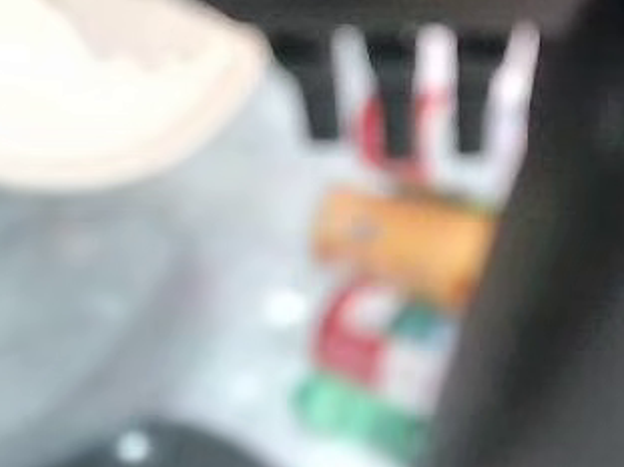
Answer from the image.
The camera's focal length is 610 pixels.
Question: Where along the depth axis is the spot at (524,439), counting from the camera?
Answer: Roughly 6.3 centimetres.

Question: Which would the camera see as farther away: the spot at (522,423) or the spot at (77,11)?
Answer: The spot at (77,11).

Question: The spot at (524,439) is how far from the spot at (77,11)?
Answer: Roughly 16.8 centimetres.

